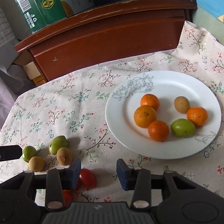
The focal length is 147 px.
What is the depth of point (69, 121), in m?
0.292
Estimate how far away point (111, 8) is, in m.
0.243
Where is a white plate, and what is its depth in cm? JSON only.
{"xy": [188, 153], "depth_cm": 16.4}
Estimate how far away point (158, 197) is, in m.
0.152
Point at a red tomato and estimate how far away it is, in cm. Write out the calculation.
Location: (88, 178)
Edge pixels: (82, 168), (92, 188)
Apparent size = √((92 − 82)² + (188 − 168)²) = 22 px
Actual size ≈ 3.1 cm
Depth = focal length × actual size / apparent size = 147 × 3.1 / 22 = 20.7 cm
